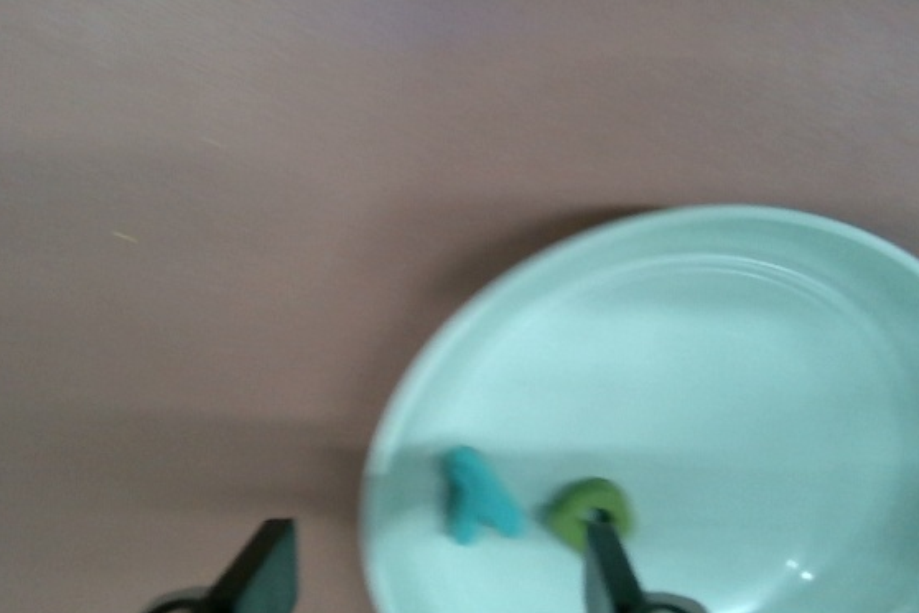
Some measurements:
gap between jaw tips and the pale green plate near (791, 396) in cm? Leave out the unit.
11.8
